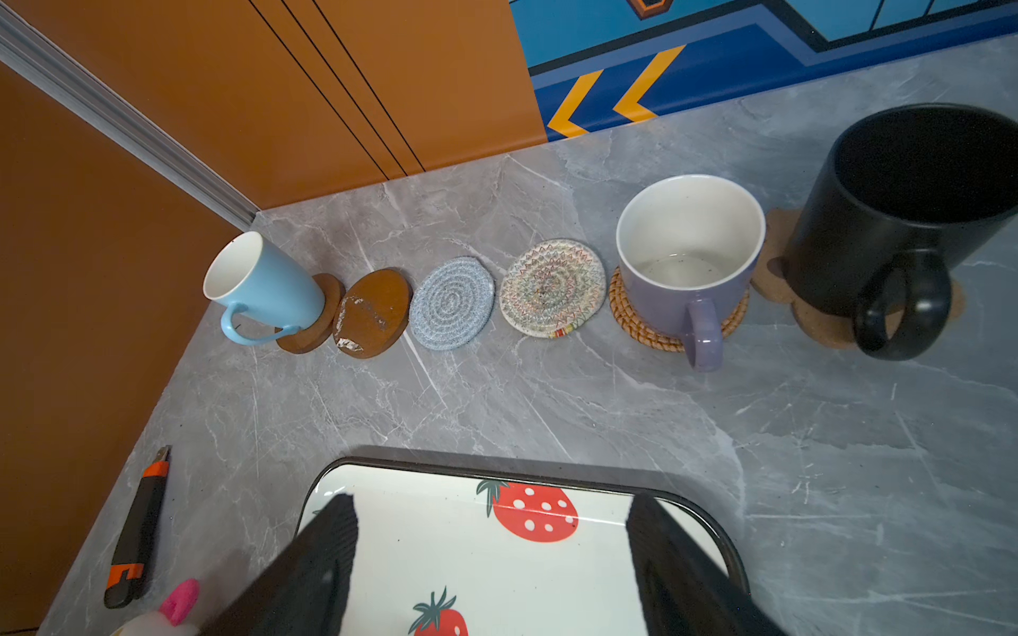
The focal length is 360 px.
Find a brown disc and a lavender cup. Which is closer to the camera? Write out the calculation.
Brown disc: pixel (373, 316), depth ≈ 42.4 cm
Lavender cup: pixel (691, 228), depth ≈ 28.1 cm
Compare the depths: 28.1 < 42.4
Closer: lavender cup
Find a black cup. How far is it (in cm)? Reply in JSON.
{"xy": [913, 195], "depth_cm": 23.0}
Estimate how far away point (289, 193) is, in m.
0.667
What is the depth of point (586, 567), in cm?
24.7
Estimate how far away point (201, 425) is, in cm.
47.2
